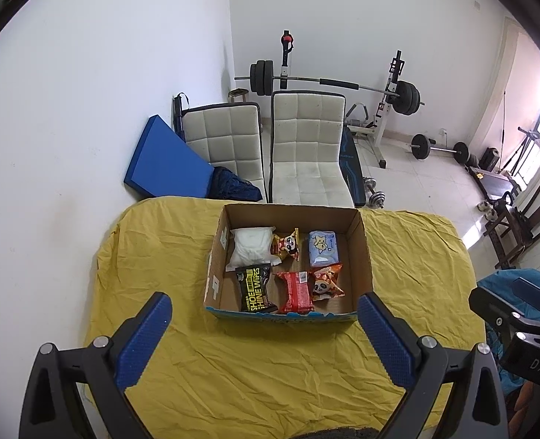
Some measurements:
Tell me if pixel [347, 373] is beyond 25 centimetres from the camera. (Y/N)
Y
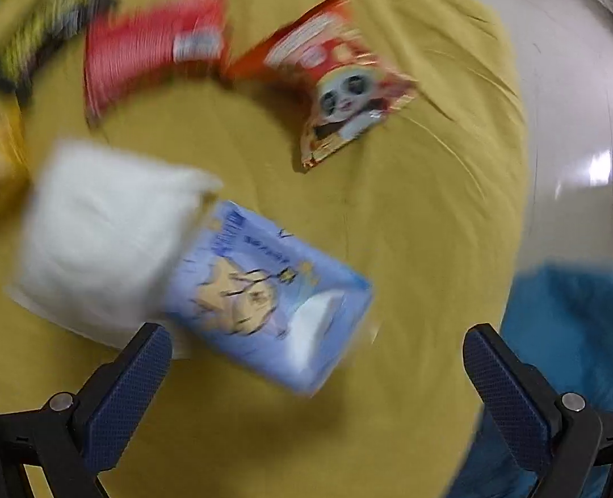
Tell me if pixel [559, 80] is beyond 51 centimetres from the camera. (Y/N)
Y
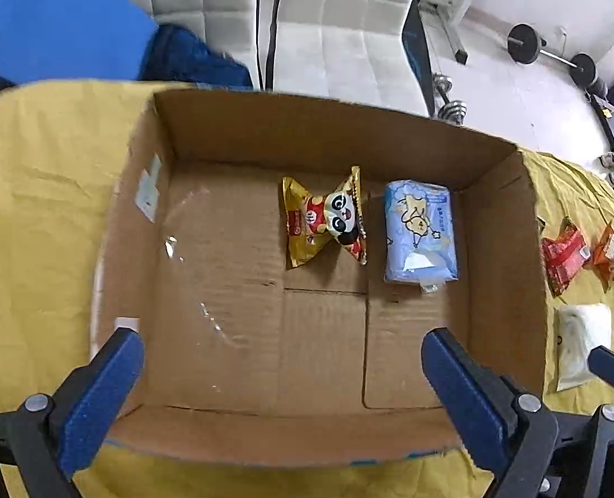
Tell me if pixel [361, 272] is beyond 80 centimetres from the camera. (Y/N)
N
